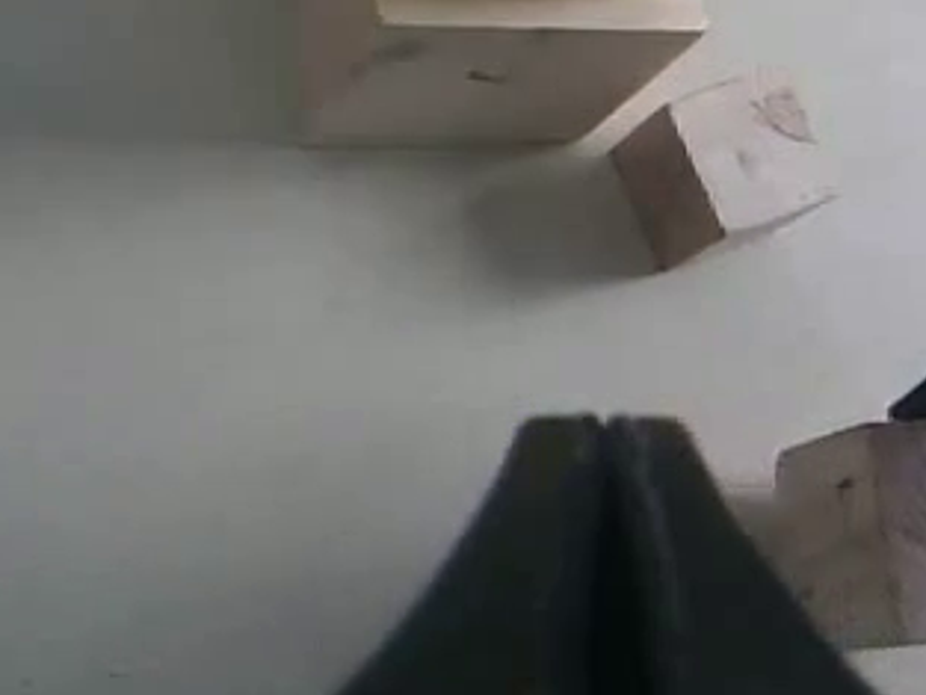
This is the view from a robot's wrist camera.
Q1. If the small wood cube seen at x=720, y=167 swapped spots with whatever lies at the centre of the frame, would the small wood cube seen at x=720, y=167 head left or right?
(A) left
(B) right
A1. A

Q2. If the small wood cube seen at x=720, y=167 were pushed a little toward the left edge of the frame, would it get farther from the centre?
(A) no
(B) yes
A2. A

